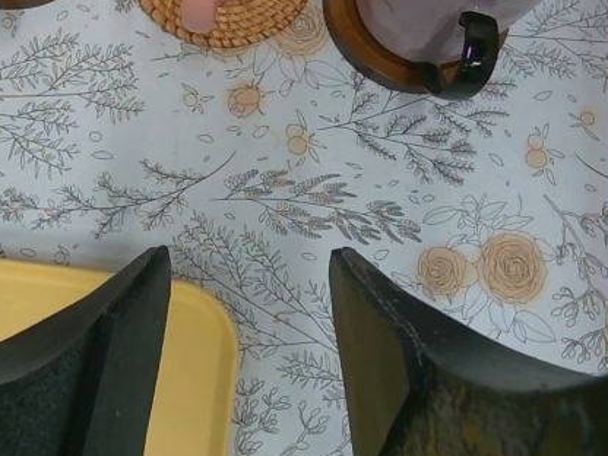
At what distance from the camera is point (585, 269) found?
334mm

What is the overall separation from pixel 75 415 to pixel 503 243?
292mm

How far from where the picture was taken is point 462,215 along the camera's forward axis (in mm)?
326

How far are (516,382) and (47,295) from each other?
0.863ft

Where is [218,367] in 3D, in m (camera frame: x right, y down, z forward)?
(-0.043, 0.070, 0.290)

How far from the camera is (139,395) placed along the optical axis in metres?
0.110

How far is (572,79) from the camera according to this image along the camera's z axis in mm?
348

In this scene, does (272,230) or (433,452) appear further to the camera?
(272,230)

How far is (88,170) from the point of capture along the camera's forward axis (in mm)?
293

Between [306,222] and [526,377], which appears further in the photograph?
[306,222]

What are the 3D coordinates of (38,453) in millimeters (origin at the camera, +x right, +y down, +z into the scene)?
(-28, 24, 60)

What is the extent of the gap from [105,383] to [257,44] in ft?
0.865

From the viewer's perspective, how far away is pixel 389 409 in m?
0.090

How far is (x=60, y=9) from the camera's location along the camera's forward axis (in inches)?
11.80

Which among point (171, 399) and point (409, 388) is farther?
point (171, 399)

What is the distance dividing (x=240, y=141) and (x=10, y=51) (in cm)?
13.5

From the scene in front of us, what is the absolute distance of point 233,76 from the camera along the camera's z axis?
312 mm

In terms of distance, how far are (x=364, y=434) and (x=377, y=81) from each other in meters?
0.247

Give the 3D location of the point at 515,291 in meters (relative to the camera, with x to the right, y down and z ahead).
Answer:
(0.114, 0.034, 0.326)

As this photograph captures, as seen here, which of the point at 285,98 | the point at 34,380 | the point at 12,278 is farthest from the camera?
the point at 285,98

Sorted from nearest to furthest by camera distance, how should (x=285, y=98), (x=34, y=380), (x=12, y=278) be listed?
(x=34, y=380) < (x=12, y=278) < (x=285, y=98)

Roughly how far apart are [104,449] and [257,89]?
25.4cm

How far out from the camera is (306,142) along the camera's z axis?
1.034 ft
